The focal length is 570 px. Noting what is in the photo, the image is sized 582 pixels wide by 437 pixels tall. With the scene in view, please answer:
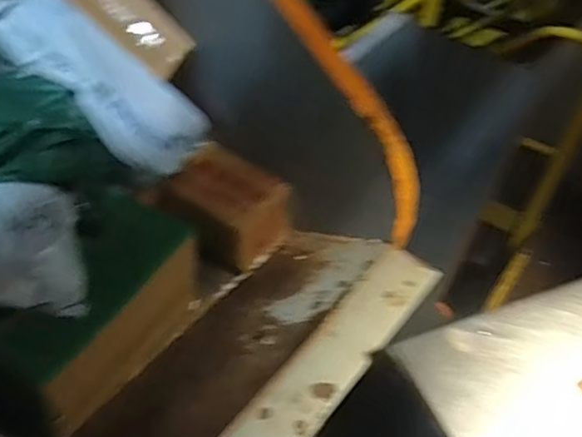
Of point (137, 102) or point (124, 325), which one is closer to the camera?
point (124, 325)

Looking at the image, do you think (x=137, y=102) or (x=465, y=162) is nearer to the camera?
(x=137, y=102)

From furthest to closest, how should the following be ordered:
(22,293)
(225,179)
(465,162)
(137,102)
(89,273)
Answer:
(465,162) > (225,179) > (137,102) > (89,273) > (22,293)

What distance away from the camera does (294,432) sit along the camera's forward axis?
1.838ft

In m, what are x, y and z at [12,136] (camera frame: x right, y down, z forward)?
(-0.256, -0.073, 0.526)

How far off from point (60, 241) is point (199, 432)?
245mm

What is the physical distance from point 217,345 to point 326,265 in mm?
180

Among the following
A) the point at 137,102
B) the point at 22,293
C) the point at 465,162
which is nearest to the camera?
the point at 22,293

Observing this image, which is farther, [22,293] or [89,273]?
[89,273]

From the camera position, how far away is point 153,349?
69.9cm

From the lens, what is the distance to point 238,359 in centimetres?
64.8

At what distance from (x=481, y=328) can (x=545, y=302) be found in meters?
0.097

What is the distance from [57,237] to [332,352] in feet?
1.051

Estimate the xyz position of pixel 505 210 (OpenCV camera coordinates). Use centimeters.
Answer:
(65.9, -1.7, 177.7)

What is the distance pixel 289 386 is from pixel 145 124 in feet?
1.199

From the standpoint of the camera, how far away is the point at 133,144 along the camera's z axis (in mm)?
696

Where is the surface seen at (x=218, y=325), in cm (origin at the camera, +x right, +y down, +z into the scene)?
(-9.5, 14.2, 72.2)

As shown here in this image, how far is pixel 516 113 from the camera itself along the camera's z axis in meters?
1.500

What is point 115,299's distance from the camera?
1.943ft

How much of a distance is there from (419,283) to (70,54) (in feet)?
1.601

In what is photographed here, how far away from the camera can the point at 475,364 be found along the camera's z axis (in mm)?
585

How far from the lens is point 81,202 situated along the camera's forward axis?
64.9cm

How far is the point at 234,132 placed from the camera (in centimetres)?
88.7
